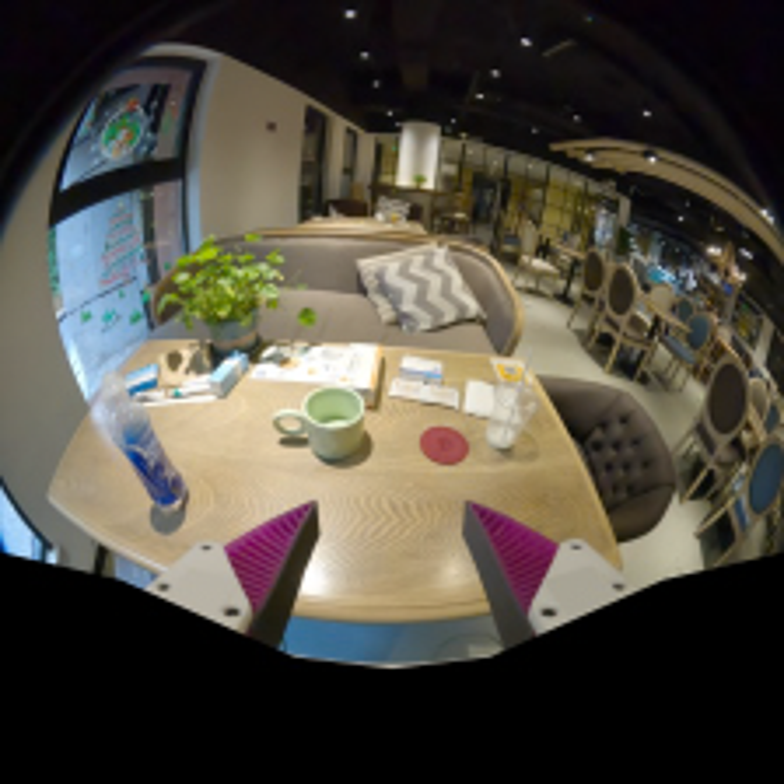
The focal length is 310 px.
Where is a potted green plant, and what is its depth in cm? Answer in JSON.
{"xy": [222, 288], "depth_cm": 55.9}
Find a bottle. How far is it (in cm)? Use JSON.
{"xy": [166, 477], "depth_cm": 33.9}
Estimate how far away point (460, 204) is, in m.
5.141
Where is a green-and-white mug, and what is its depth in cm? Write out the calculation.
Location: (327, 414)
Opposite edges: (318, 390), (318, 453)
Apparent size = 453 - 390 = 63 px
Real size ~ 10.8 cm
Distance = focal length * real size / apparent size = 310 * 10.8 / 63 = 53.1 cm
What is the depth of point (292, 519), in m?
0.123
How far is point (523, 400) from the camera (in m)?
0.497
